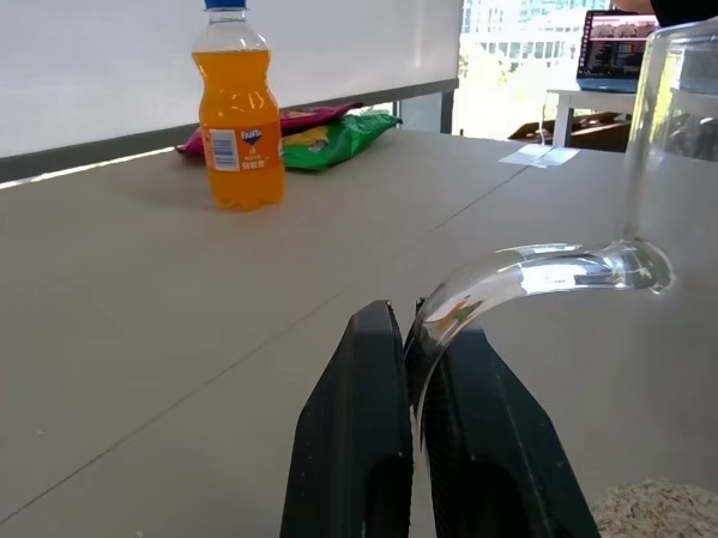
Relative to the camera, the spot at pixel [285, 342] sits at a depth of 0.223 m.
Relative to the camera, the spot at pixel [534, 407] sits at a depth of 0.068 m.
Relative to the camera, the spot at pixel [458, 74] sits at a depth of 1.314 m.
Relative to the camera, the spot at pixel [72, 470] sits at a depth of 0.160 m.
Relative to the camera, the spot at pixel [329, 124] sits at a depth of 0.550 m.
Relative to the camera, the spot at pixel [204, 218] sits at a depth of 0.379 m.
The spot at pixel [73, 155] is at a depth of 0.629 m.
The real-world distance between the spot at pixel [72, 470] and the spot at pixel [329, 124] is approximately 0.462 m.
